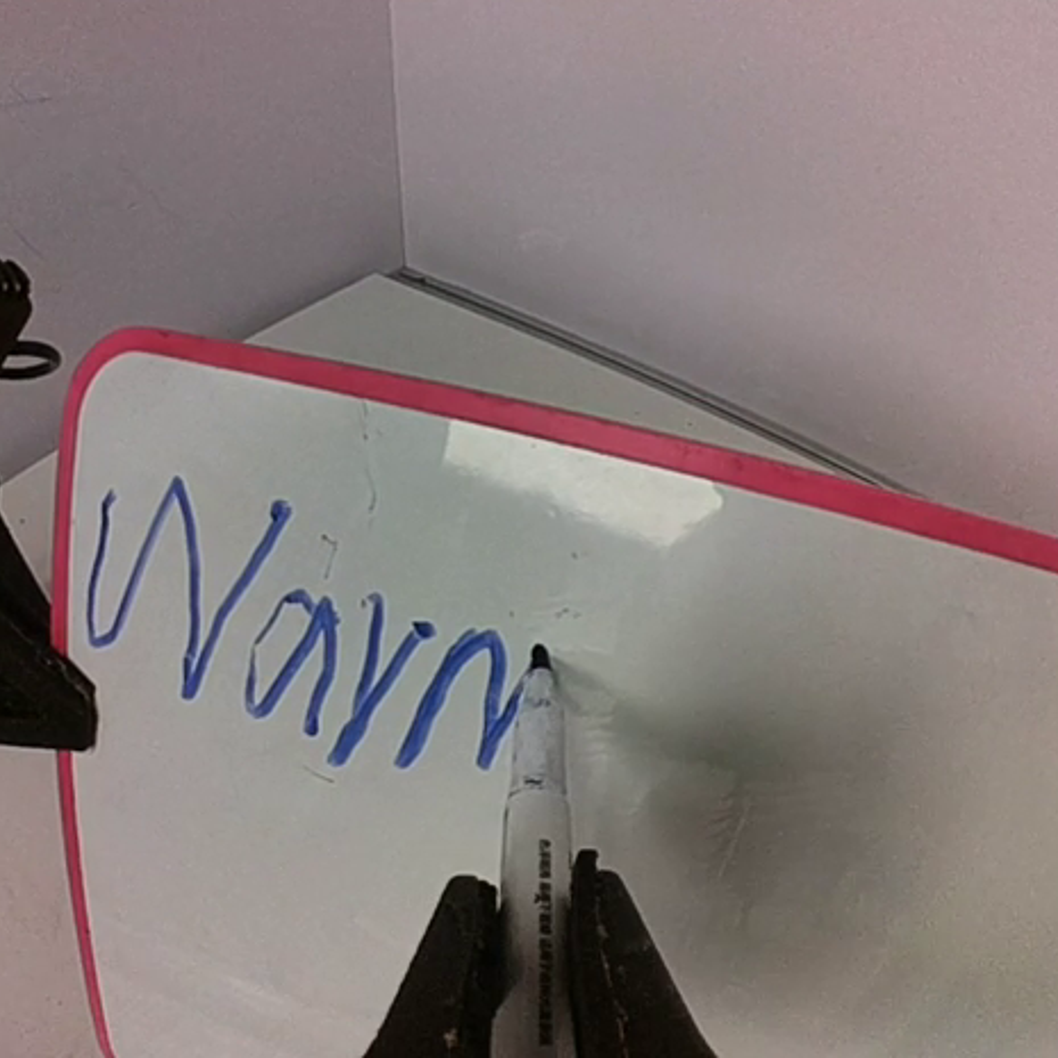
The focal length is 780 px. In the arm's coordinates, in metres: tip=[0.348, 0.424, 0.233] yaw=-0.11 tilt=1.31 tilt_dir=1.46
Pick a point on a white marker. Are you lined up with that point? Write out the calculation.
White marker: at (540, 788)
Going straight down, the gripper lands at: (546, 903)
Gap right in the picture ≈ -0.001 m
Gap up in the picture ≈ 0.019 m
Picture right, in the arm's axes = (cos(yaw), sin(yaw)) = (cos(-0.11), sin(-0.11)) = (0.994, -0.110)
Picture up, in the arm's axes = (-sin(yaw), cos(yaw)) = (0.110, 0.994)
Move = gap right × picture right + gap up × picture up = -0.001 × (0.994, -0.110) + 0.019 × (0.110, 0.994) = (0.001, 0.019) m
New position = tip + move = (0.348, 0.424) + (0.001, 0.019) = (0.349, 0.443) m
Length of the move = √(0.001² + 0.019²) = 0.019 m
Lined up (within 0.02 m)? 0.019 < 0.02, so yes
